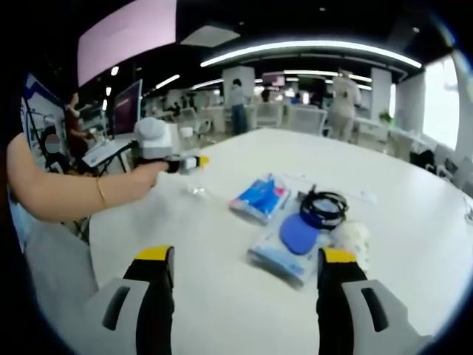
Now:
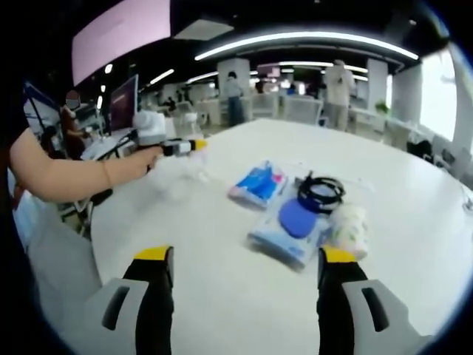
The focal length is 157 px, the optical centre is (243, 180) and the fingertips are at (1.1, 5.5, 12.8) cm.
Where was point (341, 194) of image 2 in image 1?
[344, 210]
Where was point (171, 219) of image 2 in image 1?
[171, 231]
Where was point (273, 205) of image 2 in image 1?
[274, 220]
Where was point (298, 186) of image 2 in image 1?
[301, 201]
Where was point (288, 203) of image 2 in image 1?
[290, 218]
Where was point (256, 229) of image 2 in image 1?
[257, 245]
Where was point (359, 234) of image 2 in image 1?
[361, 253]
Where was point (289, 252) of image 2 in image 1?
[289, 270]
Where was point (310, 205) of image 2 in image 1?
[313, 220]
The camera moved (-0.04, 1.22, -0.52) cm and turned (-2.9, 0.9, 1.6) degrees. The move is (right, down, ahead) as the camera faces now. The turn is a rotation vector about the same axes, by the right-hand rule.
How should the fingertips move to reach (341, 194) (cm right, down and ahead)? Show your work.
Same point in image 1: (344, 210)
Lens distortion: too large to triangulate
Depth ≈ 27.9 cm
Right of the camera ≈ 20.3 cm
Down from the camera ≈ 3.0 cm
Offset = (right, down, depth) − fingertips = (20.3, 3.0, 27.9) − (1.1, 5.5, 12.8) = (19.2, -2.5, 15.1) cm
Between the fingers? no
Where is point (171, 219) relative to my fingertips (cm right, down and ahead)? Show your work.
Same point in image 1: (171, 231)
Lens distortion: too large to triangulate
Depth ≈ 30.5 cm
Right of the camera ≈ -15.5 cm
Down from the camera ≈ 8.4 cm
Offset = (right, down, depth) − fingertips = (-15.5, 8.4, 30.5) − (1.1, 5.5, 12.8) = (-16.6, 2.9, 17.7) cm
Between the fingers? no
